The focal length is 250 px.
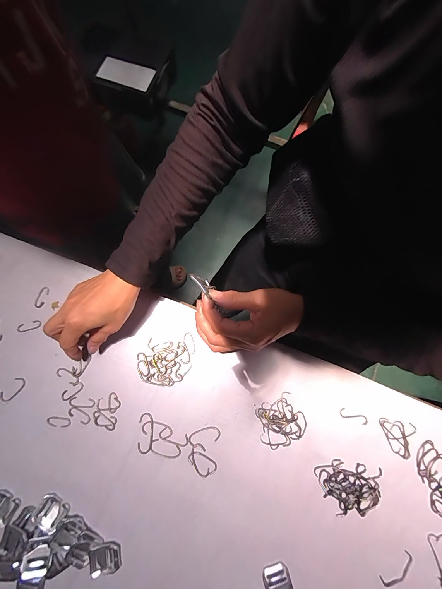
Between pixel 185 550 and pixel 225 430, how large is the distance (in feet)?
0.46

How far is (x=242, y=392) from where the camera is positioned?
0.34m

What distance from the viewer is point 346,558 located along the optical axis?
0.30 metres

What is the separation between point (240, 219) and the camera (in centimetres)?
121.3

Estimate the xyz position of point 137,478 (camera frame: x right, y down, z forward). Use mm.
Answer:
(-104, 231, 318)

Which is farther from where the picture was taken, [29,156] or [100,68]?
[100,68]

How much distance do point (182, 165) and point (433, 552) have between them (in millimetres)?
535

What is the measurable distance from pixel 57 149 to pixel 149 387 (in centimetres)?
34.5

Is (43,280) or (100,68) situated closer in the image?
(43,280)

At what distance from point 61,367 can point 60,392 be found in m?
0.03

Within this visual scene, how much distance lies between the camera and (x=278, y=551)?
1.000ft

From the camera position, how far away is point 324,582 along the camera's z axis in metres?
0.30

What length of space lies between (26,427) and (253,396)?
0.987 ft

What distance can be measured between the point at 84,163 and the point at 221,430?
428 millimetres

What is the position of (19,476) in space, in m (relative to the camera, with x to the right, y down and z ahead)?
(-0.254, 0.229, 0.319)

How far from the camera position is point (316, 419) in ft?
1.08

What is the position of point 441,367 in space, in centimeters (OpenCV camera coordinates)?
(22.7, 7.6, 26.1)

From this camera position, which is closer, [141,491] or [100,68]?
[141,491]

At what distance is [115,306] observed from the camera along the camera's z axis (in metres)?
0.29

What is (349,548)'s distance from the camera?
0.30 metres

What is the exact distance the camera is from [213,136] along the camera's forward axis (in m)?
0.28
